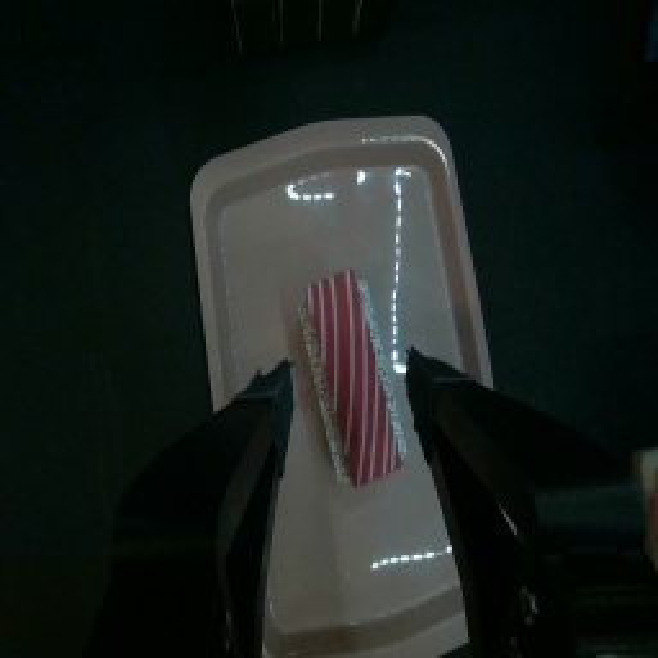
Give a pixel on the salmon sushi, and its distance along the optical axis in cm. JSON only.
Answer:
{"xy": [353, 386], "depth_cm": 19.6}

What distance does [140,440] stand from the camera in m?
0.213

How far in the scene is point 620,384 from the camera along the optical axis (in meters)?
0.241

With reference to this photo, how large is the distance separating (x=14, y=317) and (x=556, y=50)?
34.9 cm

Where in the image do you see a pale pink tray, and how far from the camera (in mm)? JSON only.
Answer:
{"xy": [245, 232], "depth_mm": 231}

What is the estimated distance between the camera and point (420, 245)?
239 millimetres

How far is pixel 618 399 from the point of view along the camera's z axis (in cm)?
24.0

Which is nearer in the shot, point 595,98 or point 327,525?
point 327,525

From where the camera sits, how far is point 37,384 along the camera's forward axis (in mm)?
211

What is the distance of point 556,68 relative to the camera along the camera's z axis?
262 millimetres

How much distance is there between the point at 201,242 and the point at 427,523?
0.169m

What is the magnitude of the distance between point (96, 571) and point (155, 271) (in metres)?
0.121

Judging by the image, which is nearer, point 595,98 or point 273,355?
point 273,355

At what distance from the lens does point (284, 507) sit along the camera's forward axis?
21.6 cm

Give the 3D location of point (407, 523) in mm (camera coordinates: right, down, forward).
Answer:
(42, 81, 221)

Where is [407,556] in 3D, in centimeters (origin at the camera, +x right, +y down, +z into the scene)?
(4.2, 9.4, 21.9)

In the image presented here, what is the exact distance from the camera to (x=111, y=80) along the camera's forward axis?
0.234 meters

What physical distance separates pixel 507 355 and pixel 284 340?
13.1 centimetres
